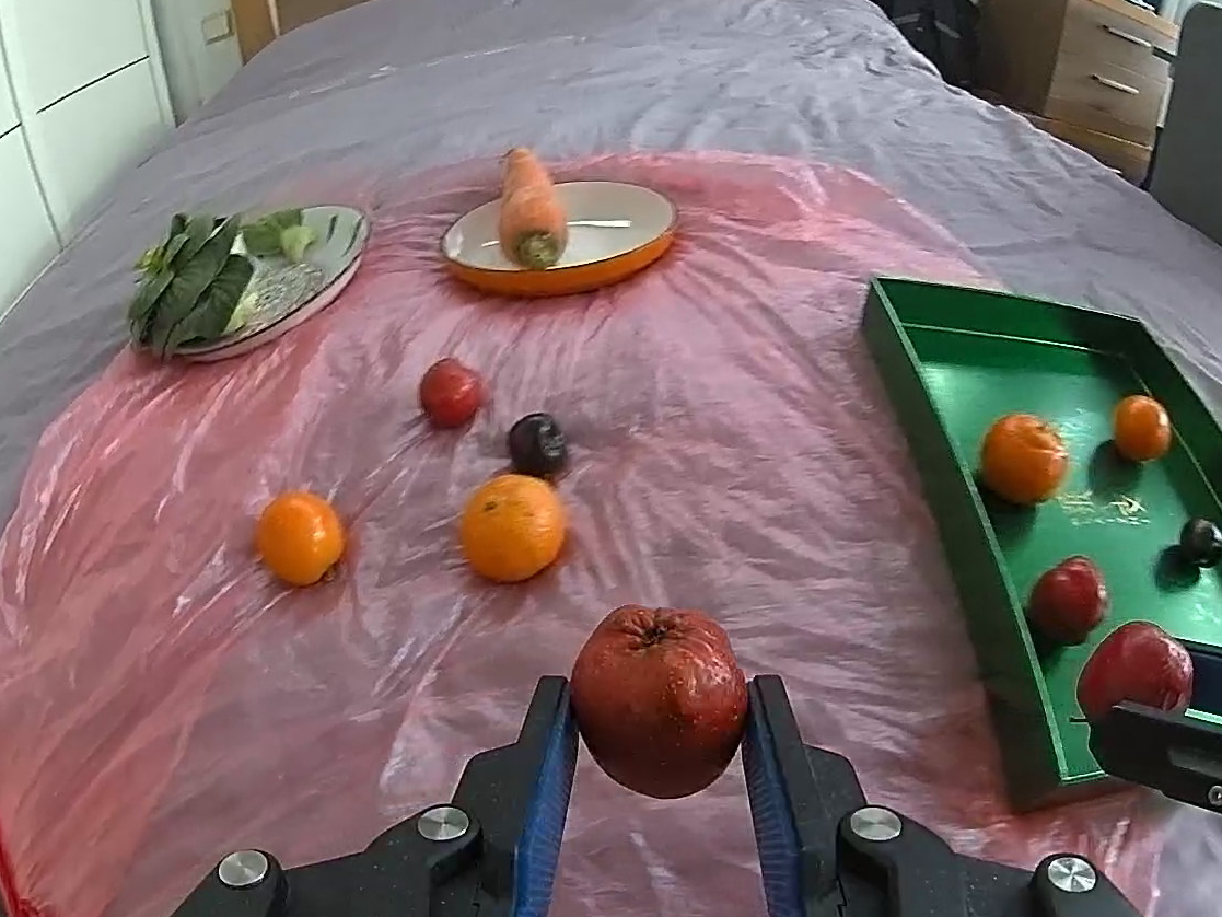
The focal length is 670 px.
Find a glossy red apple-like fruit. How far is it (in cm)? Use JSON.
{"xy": [659, 685], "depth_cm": 10.6}
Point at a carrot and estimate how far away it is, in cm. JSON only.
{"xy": [531, 216], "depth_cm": 40.7}
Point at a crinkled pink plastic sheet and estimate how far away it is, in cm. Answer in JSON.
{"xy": [154, 710], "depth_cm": 21.9}
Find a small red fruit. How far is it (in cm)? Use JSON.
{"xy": [1139, 661], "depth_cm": 12.9}
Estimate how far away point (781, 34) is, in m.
1.003
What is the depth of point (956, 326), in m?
0.384
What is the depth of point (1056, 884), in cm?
6.2
